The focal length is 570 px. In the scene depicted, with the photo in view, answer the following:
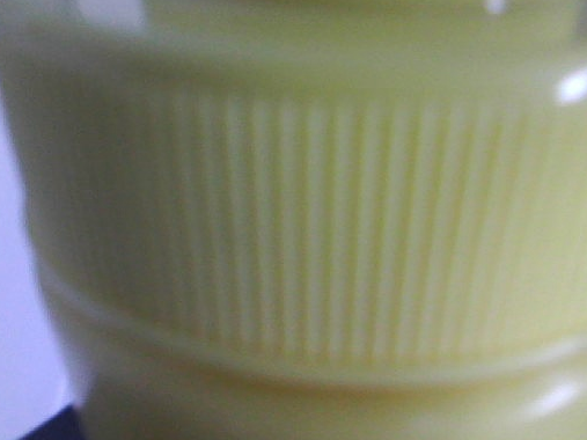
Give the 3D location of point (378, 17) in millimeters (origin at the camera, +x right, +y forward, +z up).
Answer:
(21, 144, 51)

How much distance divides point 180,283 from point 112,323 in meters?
0.018

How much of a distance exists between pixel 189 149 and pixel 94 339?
39mm

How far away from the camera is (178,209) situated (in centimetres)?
9.7

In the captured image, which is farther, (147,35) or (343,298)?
(147,35)

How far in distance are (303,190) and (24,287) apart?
0.285 meters

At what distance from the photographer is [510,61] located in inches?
5.82

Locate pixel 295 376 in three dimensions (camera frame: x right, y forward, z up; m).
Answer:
(0.000, 0.081, -0.022)

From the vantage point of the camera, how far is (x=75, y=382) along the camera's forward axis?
3.65 inches

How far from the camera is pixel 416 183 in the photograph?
0.329 ft

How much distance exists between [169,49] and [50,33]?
0.038 m

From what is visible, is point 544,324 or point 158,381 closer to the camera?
point 158,381

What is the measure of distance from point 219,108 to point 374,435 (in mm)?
64

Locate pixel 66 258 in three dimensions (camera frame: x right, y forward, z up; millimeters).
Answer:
(-47, 121, -8)

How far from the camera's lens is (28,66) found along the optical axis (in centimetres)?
13.5

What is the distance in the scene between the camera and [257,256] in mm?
90

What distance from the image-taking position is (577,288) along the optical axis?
15.4 centimetres

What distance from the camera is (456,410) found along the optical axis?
80 millimetres

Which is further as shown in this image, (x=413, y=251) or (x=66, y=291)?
(x=66, y=291)

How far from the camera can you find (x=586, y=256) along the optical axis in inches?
6.58
